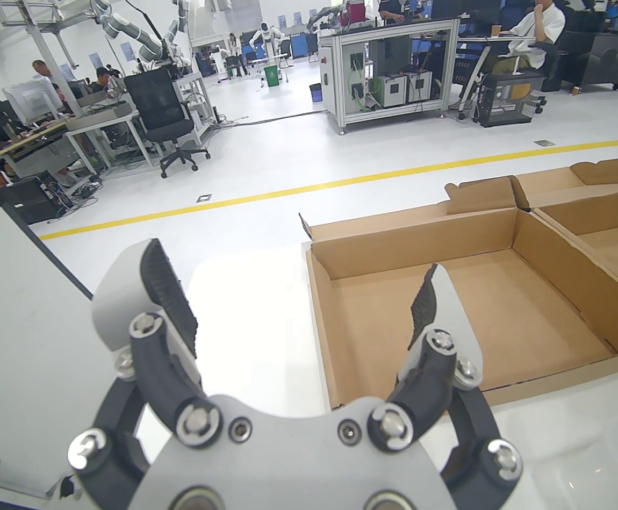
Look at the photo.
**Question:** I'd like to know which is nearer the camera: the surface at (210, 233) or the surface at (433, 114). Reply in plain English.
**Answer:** Should be the surface at (210, 233).

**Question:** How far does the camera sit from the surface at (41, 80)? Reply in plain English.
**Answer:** About 2.73 metres.

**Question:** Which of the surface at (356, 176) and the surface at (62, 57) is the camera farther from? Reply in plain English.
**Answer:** The surface at (62, 57), I'd say.

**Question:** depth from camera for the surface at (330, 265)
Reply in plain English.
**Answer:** The camera is 0.40 metres from the surface at (330, 265).

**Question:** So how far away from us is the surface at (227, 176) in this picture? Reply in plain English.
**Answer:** 2.49 metres, roughly.

